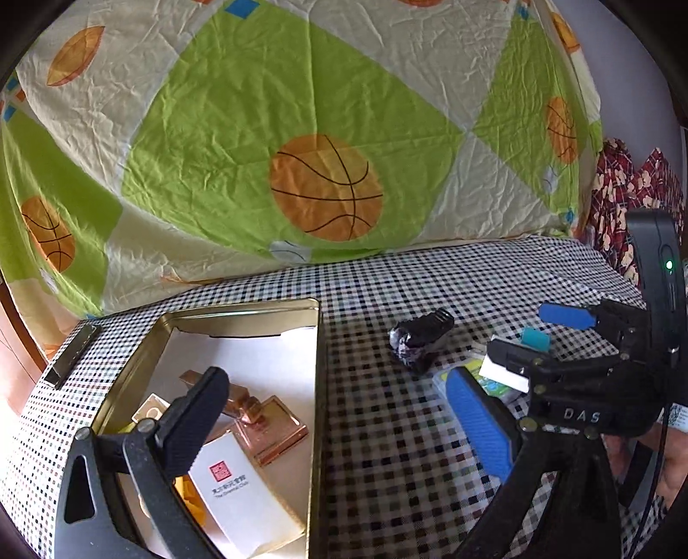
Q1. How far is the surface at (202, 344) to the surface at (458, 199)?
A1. 16.9 inches.

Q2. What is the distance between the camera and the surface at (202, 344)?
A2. 10.8 inches.

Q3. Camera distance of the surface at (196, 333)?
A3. 11.2 inches.

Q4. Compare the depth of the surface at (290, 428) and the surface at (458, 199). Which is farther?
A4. The surface at (458, 199).

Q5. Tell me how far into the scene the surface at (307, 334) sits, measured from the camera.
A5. 10.8 inches.

